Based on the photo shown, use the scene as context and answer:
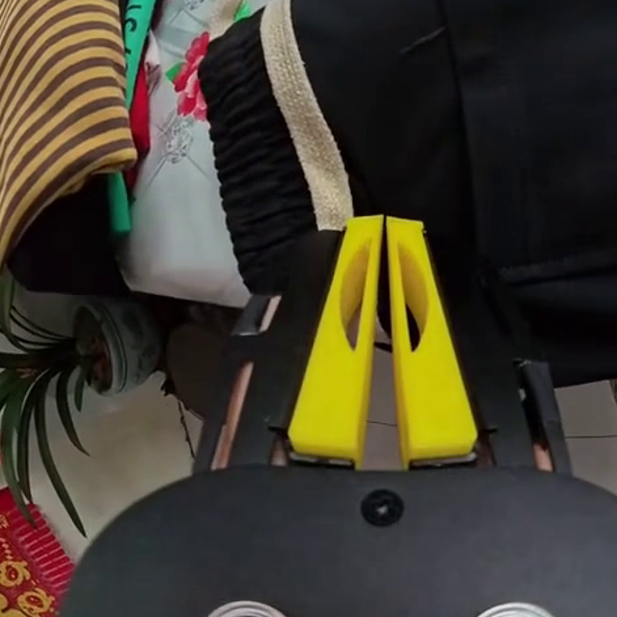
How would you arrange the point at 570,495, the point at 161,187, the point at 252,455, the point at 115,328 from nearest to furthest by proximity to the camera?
the point at 570,495
the point at 252,455
the point at 161,187
the point at 115,328

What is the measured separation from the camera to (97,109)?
18.8 centimetres

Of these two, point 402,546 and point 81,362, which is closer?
point 402,546

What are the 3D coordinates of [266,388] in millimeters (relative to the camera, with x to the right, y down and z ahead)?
(-9, 17, 78)

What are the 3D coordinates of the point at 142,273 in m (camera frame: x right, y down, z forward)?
(-0.149, -0.025, 0.318)

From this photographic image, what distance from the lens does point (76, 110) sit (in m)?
0.18

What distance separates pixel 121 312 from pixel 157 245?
0.76 meters

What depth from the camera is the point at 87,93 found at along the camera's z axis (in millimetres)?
183

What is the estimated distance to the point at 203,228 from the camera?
25.9 centimetres

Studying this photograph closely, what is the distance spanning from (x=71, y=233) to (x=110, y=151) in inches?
4.50

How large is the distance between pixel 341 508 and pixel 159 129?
1.003ft

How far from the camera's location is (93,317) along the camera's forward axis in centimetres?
93.8

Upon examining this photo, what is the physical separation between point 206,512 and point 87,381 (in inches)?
43.87

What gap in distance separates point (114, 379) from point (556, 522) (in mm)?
1072

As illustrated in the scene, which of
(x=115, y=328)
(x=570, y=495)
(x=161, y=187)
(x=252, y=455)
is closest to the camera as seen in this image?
(x=570, y=495)

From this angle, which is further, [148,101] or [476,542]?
[148,101]

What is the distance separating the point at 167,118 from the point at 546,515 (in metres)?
0.32

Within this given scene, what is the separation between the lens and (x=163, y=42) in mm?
260

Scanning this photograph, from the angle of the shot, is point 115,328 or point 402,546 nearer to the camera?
point 402,546

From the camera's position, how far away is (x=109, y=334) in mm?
913

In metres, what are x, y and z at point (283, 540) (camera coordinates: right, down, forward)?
(-0.005, 0.036, 0.053)

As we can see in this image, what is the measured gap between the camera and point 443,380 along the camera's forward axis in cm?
7.3

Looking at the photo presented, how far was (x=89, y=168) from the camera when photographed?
0.659 feet
